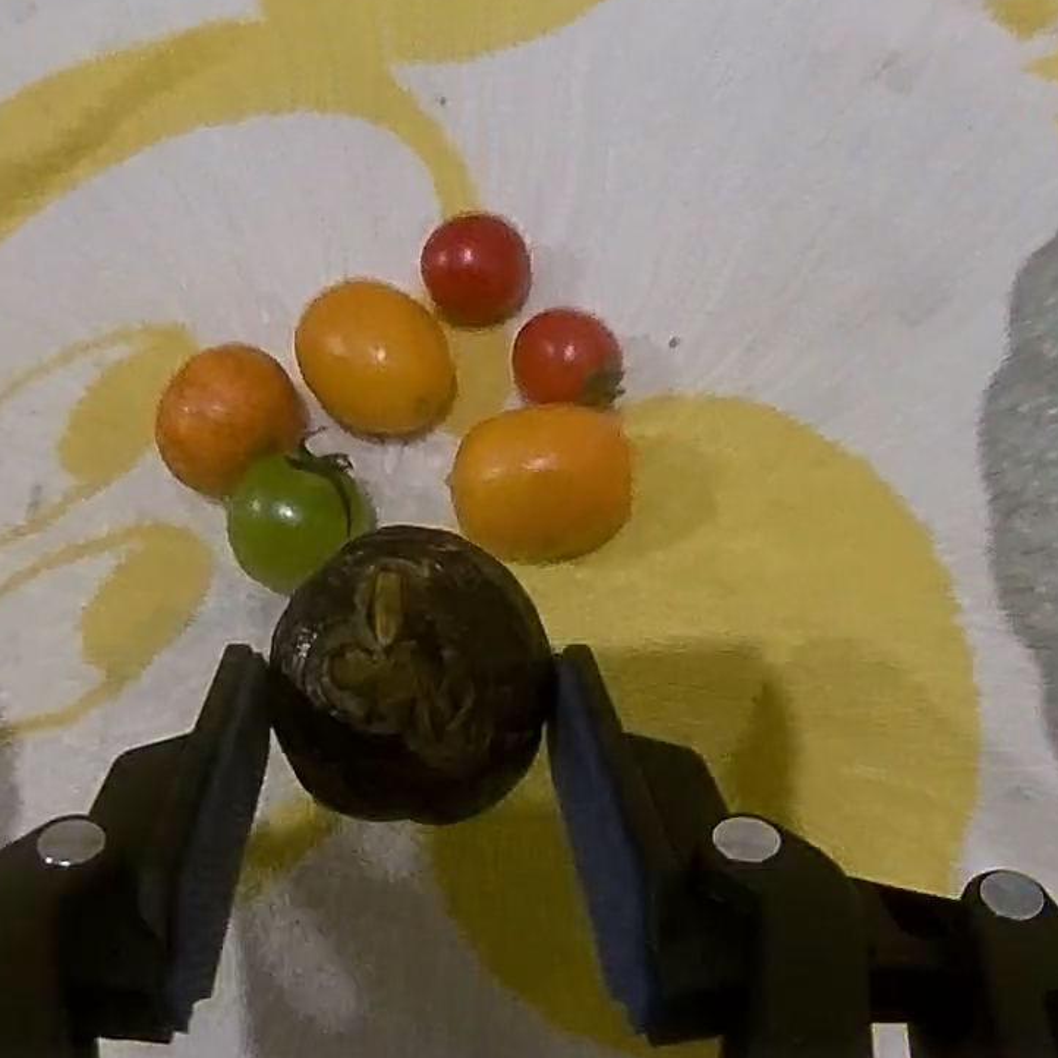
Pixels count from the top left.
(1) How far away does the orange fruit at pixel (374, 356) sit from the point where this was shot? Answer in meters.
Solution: Roughly 0.217 meters.
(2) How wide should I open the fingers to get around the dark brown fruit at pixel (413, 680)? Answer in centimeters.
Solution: About 3.6 centimeters.
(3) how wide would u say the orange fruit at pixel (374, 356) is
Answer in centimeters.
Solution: Around 4.4 centimeters across.
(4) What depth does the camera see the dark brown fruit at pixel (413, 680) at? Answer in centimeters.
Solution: Its depth is about 10.9 centimeters.
